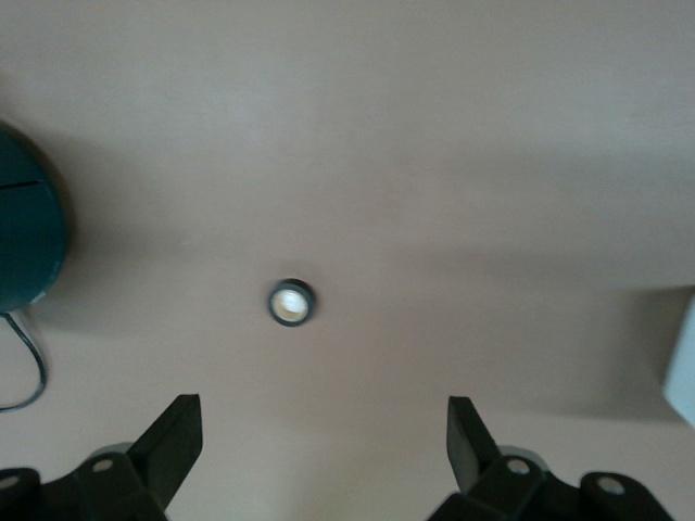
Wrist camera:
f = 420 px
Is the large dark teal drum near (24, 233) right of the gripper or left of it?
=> left
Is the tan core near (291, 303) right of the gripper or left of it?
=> left
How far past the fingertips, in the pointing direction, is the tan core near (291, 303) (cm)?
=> 32 centimeters
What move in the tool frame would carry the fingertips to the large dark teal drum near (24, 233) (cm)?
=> left 32 centimeters, up 7 centimeters, forward 26 centimeters
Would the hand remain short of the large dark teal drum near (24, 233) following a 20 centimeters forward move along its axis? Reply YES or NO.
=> YES
